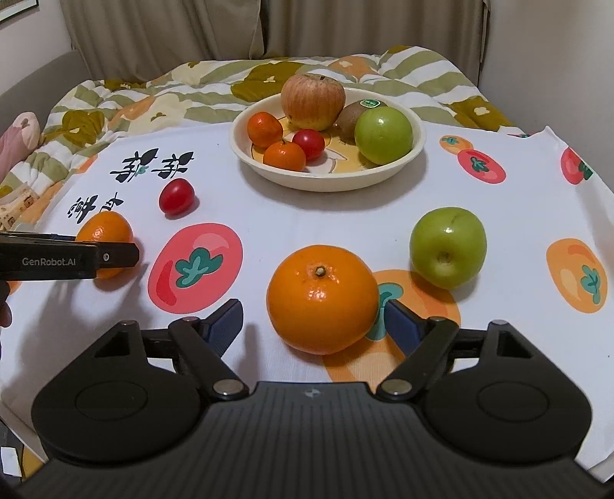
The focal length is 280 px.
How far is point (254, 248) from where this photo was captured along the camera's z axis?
0.213 metres

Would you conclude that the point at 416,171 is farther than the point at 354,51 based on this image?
No

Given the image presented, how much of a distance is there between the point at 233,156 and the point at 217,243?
0.122m

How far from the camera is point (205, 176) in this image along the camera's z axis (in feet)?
0.909

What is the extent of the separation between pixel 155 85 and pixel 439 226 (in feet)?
4.883

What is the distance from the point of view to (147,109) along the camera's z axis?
0.844 meters

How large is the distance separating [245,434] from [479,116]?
892 millimetres

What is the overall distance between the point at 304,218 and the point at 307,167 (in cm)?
6.1

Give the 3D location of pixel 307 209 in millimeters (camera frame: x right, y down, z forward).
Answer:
(-2, -23, 236)

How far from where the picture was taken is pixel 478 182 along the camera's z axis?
0.251m

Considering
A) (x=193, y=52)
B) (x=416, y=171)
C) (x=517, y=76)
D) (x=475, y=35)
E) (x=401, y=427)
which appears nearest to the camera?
(x=401, y=427)

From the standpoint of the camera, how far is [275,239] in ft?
0.711

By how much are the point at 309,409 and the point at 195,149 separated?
0.333m

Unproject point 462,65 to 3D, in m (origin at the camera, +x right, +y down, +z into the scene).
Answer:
(0.742, -0.837, 1.071)

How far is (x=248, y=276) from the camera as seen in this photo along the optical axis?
0.644 feet

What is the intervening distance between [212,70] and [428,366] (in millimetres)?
1273

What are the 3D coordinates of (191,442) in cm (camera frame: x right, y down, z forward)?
(-2.1, 3.7, 3.8)

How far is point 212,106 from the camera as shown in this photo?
80.7cm

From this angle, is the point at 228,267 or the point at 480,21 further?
the point at 480,21

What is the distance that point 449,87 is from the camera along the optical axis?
2.623 ft

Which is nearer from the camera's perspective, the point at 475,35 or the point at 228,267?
the point at 228,267

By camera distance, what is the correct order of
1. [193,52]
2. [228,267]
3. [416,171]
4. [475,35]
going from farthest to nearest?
1. [193,52]
2. [475,35]
3. [416,171]
4. [228,267]

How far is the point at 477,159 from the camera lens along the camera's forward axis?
27.8 cm
